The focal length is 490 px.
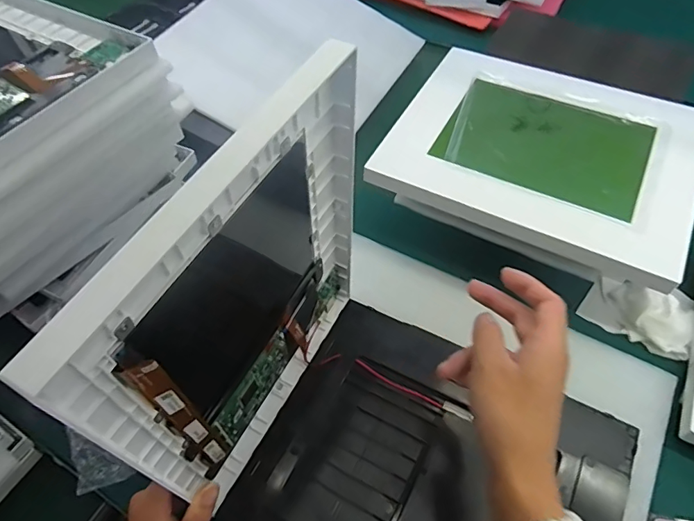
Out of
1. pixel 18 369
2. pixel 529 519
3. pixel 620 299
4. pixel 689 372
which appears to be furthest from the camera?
pixel 620 299

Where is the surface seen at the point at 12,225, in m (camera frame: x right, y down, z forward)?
(-0.293, -0.030, 0.411)

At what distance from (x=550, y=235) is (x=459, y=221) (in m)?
0.09

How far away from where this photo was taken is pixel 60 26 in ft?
1.67

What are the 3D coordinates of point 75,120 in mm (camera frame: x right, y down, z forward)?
(-240, -123, 419)

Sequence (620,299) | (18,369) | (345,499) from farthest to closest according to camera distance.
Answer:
1. (620,299)
2. (345,499)
3. (18,369)

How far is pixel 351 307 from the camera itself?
0.54 metres

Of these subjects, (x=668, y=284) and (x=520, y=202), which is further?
(x=520, y=202)

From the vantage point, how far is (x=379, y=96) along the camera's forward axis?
76.0cm

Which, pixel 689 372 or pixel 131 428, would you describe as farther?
pixel 689 372

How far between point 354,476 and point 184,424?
0.18 m

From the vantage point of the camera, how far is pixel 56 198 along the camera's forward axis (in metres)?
0.43

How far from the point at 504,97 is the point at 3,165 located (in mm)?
508

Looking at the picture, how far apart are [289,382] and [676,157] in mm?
448

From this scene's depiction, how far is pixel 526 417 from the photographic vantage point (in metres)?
0.28

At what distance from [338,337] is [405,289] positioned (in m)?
0.34

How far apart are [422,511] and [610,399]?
0.683 feet

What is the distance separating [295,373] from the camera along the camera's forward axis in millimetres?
490

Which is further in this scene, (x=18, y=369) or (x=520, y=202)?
(x=520, y=202)

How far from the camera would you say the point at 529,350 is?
30.5 cm

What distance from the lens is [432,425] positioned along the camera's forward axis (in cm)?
45.5

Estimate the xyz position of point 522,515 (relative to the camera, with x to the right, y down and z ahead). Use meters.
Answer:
(0.093, 0.136, 0.263)

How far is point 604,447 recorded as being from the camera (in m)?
0.44
